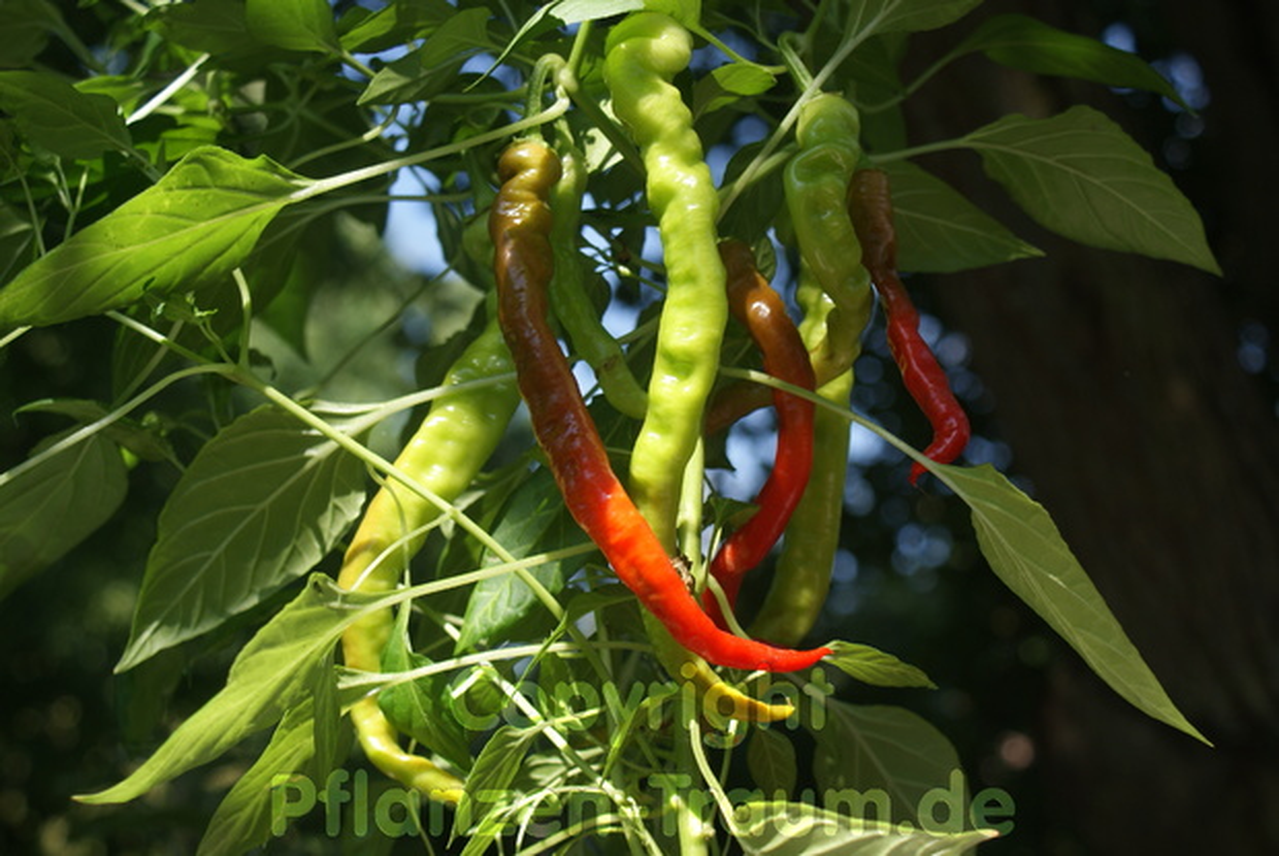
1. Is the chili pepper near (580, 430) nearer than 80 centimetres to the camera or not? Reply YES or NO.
YES
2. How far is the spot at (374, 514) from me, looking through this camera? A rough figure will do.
64 centimetres
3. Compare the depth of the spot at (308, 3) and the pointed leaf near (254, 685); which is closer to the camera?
The pointed leaf near (254, 685)
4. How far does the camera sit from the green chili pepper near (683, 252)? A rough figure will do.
56 centimetres
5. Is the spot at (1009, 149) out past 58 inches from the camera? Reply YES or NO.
NO
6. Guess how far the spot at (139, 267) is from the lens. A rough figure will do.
58 centimetres
